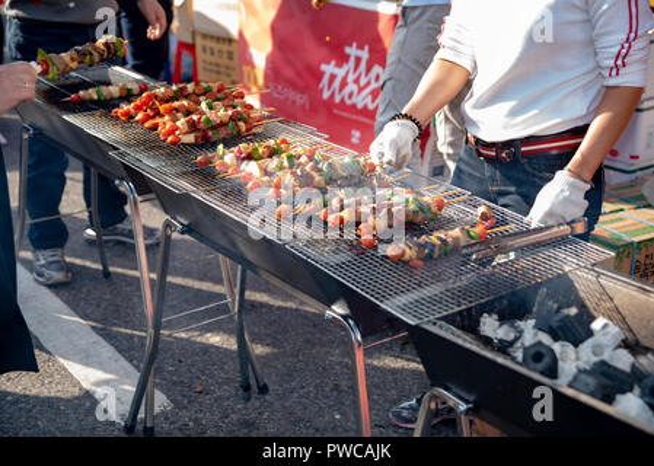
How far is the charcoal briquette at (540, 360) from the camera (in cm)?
209.4
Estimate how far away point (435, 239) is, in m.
2.43
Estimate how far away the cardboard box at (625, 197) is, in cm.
475.0
